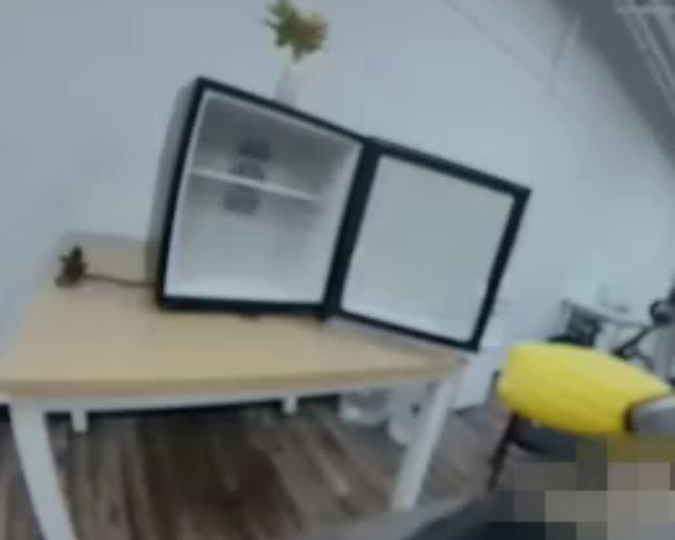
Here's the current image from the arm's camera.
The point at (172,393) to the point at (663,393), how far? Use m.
0.70
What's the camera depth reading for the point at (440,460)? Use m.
1.68
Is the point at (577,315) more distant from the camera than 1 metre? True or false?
True
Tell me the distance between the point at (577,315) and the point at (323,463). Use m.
2.46
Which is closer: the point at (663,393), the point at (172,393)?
point at (663,393)
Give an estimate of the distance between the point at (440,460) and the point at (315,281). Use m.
1.17
